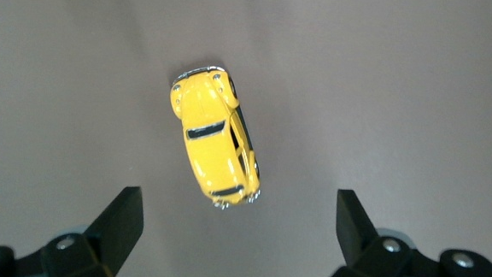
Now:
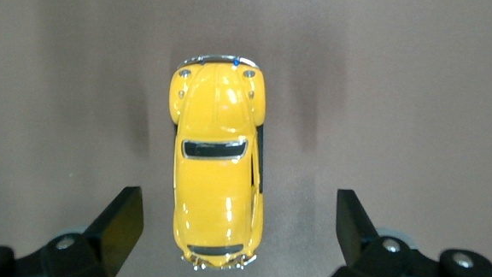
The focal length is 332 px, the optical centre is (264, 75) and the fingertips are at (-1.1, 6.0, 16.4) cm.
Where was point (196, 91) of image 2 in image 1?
[186, 96]
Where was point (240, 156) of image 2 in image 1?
[223, 131]
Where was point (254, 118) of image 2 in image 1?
[227, 104]
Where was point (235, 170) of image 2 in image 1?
[222, 140]
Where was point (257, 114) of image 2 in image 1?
[229, 100]
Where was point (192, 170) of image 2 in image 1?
[196, 146]
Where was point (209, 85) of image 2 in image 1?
[193, 91]
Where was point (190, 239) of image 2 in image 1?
[212, 188]
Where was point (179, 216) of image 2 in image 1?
[199, 176]
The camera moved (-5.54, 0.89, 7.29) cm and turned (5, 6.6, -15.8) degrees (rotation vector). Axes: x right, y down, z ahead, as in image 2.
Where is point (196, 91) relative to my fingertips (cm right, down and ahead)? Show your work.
Same point in image 1: (186, 96)
Lens distortion: small
With the camera's turn undone = (186, 96) rotated by (-5, -6.6, 15.8) degrees = (137, 98)
Parallax in x = 137 - 196 = -59 px
Pixels from centre = 137 - 264 = -127 px
Depth = (focal length · move right - pixels from centre · move ahead) / parallax = (332 · (-5.54) - (-127) · 7.29) / (-59) = (-1839.28 - (-925.83)) / (-59) = -913.45 / (-59) = 15.5 cm
Right of the camera = (x - centre x) · depth / focal length = (196 - 264) · 15.5 / 332 = -3.2 cm
Down from the camera = (y - centre y) · depth / focal length = (91 - 75) · 15.5 / 332 = 0.7 cm
Offset = (right, down, depth) - fingertips = (-3.2, 0.7, 15.5) - (-1.1, 6.0, 16.4) = (-2.1, -5.3, -0.9) cm
Between the fingers? no
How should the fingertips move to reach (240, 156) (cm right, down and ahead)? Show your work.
Same point in image 1: (223, 131)
Lens distortion: small
With the camera's turn undone = (223, 131) rotated by (-5, -6.6, 15.8) degrees = (164, 143)
Parallax in x = 164 - 240 = -76 px
Pixels from centre = 164 - 264 = -100 px
Depth = (focal length · move right - pixels from centre · move ahead) / parallax = (332 · (-5.54) - (-100) · 7.29) / (-76) = (-1839.28 - (-729)) / (-76) = -1110.28 / (-76) = 14.6 cm
Right of the camera = (x - centre x) · depth / focal length = (240 - 264) · 14.6 / 332 = -1.1 cm
Down from the camera = (y - centre y) · depth / focal length = (156 - 75) · 14.6 / 332 = 3.6 cm
Offset = (right, down, depth) - fingertips = (-1.1, 3.6, 14.6) - (-1.1, 6.0, 16.4) = (0.0, -2.4, -1.8) cm
Between the fingers? no
